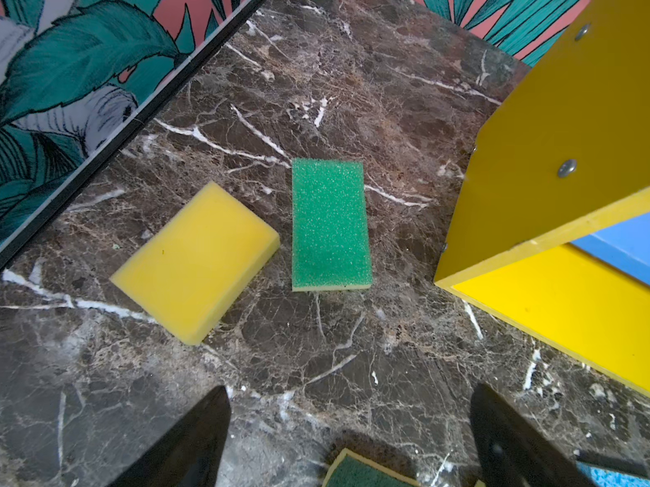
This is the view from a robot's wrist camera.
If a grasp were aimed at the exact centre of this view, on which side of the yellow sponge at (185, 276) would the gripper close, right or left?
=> right
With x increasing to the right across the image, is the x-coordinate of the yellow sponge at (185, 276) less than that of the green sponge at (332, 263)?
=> yes
